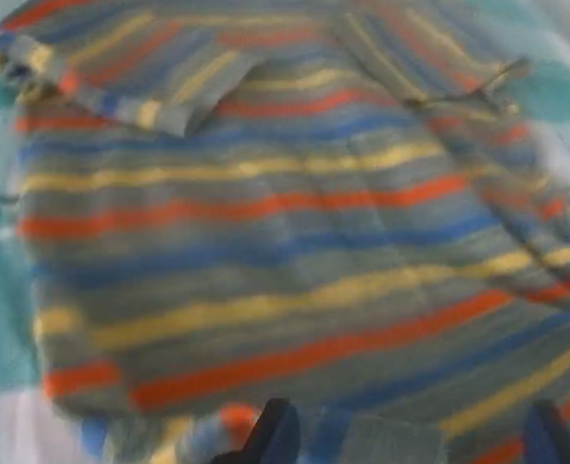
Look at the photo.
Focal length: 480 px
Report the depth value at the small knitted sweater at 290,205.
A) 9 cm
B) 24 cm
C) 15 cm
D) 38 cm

B

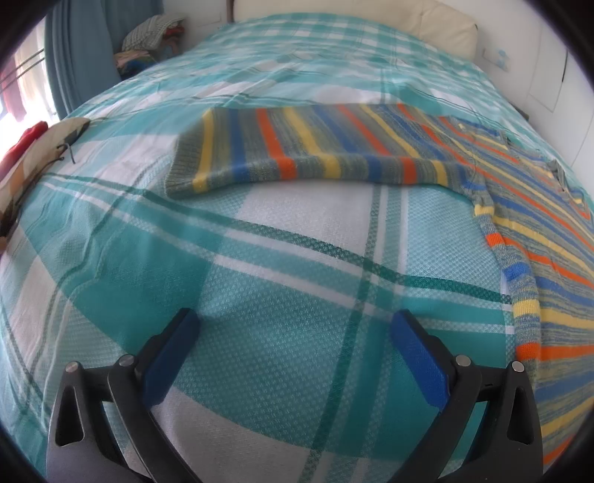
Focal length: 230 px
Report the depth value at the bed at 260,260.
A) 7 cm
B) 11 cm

B

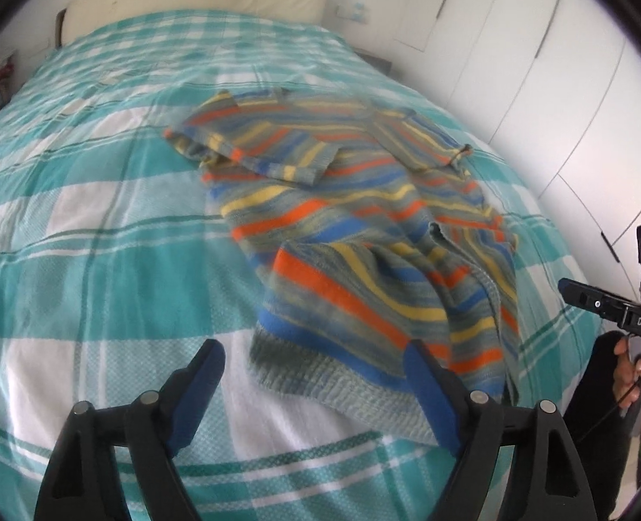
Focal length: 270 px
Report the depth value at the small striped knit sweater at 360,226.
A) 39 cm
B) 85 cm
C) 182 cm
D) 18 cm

D

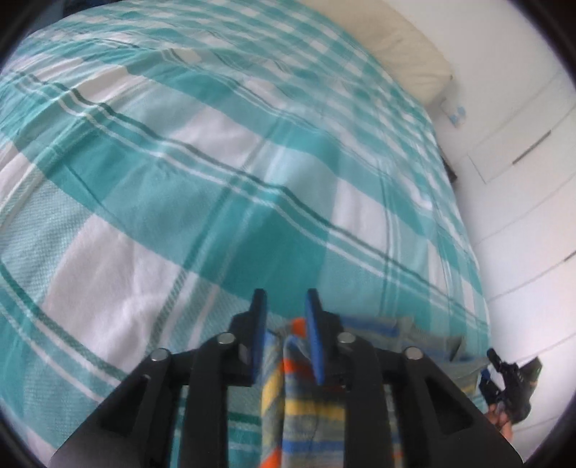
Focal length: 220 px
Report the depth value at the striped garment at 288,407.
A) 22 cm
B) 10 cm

B

